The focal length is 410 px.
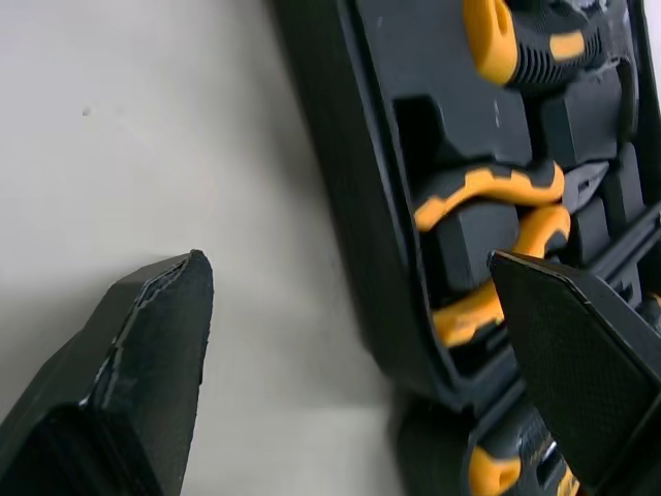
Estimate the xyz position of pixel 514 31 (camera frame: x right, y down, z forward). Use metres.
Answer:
(0.059, -0.069, 0.128)

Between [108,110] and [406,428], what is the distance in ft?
0.411

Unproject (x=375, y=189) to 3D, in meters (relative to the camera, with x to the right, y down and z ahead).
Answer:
(0.010, -0.014, 0.096)

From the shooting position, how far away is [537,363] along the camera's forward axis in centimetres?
8.0

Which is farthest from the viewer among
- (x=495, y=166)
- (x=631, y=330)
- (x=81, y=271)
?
(x=495, y=166)

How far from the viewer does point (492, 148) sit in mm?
123

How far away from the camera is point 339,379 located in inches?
4.75

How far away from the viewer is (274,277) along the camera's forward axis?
10.8 centimetres

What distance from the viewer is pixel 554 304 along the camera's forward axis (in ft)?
0.237

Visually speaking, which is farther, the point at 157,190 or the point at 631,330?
the point at 157,190

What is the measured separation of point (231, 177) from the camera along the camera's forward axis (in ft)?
0.329

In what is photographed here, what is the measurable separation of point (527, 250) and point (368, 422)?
7.7 cm

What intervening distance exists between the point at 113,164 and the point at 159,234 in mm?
17

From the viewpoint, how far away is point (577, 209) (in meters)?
0.169

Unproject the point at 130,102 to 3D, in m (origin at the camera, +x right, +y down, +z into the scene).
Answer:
(-0.044, -0.032, 0.088)

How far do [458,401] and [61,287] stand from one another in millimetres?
102

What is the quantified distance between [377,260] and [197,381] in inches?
2.02

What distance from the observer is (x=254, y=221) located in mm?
104

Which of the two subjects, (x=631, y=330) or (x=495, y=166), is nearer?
(x=631, y=330)

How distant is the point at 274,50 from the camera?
105 mm

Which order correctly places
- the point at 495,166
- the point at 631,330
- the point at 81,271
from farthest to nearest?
the point at 495,166 > the point at 81,271 > the point at 631,330

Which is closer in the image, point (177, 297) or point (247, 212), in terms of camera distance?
point (177, 297)
